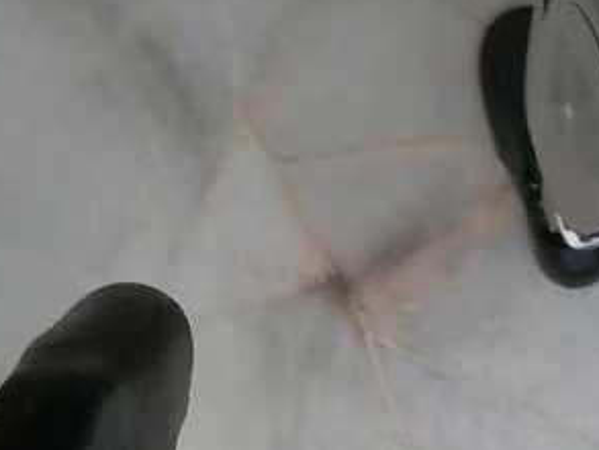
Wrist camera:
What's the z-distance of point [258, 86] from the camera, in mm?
583 millimeters
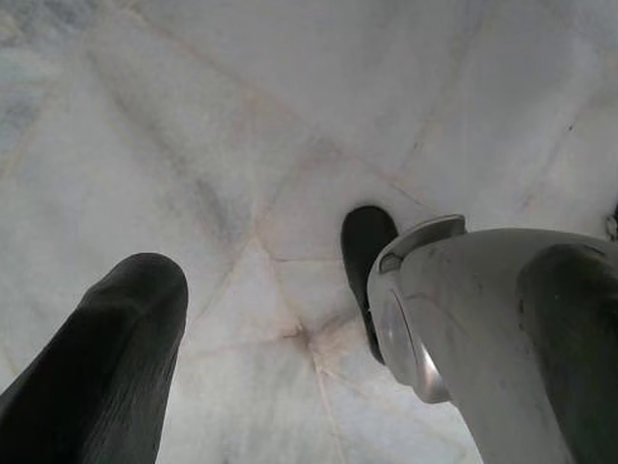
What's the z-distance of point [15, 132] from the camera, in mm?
605 millimeters
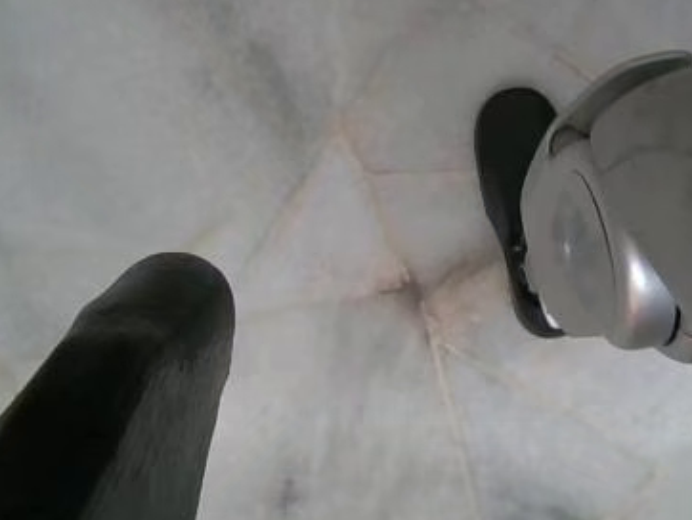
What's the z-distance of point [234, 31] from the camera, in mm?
576 millimeters
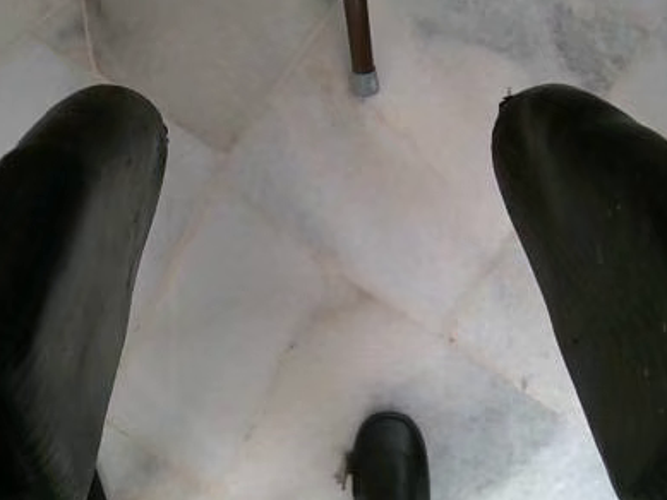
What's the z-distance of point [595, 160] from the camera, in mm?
77 millimeters
